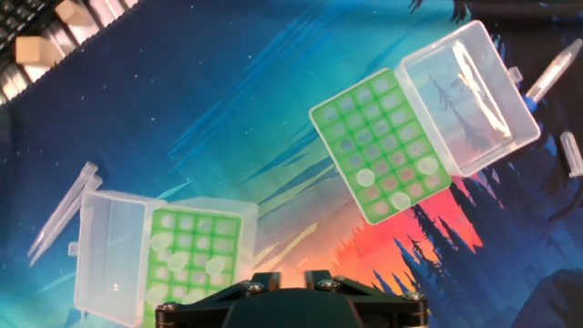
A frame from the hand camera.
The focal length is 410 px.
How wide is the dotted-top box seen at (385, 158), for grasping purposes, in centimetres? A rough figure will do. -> 8cm
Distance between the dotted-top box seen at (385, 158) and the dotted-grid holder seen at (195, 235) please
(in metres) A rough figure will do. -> 0.19m
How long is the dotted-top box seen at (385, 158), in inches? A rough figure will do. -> 5in
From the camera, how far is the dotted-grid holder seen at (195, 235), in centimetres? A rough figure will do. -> 39cm
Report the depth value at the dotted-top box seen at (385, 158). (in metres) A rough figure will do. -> 0.38m
